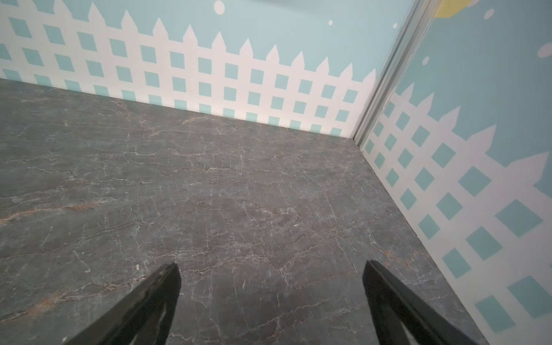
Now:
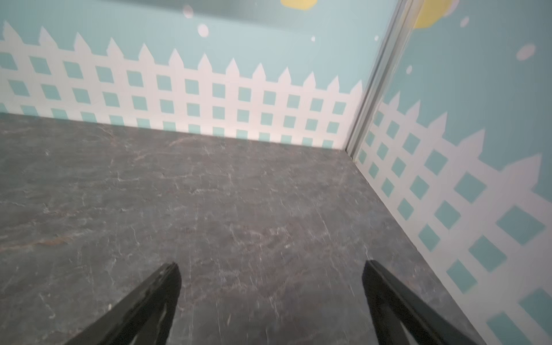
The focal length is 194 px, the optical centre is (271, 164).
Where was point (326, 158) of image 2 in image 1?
[334, 145]
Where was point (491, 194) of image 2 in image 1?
[494, 188]
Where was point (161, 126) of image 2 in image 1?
[172, 104]
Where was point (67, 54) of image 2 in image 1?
[82, 25]
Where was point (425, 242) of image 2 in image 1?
[424, 230]
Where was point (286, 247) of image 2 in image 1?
[295, 225]
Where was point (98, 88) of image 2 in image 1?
[111, 62]
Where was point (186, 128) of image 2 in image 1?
[197, 108]
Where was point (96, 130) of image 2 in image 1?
[110, 105]
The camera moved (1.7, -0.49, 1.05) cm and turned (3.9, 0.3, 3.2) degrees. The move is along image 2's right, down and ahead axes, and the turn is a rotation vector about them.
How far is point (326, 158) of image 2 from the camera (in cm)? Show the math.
Same point in image 1: (334, 145)
Lens distortion: small
With the camera's turn undone = (334, 145) rotated by (-3.9, -0.3, -3.2) degrees = (332, 155)
Parallax in x = 332 - 326 = 6 px, too small to triangulate
Depth by eye ~ 45.6 cm
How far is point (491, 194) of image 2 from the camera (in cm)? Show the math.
Same point in image 1: (494, 188)
Lens distortion: small
With the camera's turn undone = (494, 188) rotated by (-3.9, -0.3, -3.2) degrees = (495, 189)
Parallax in y = 189 - 194 = -5 px, too small to triangulate
Depth by eye ~ 24.0 cm
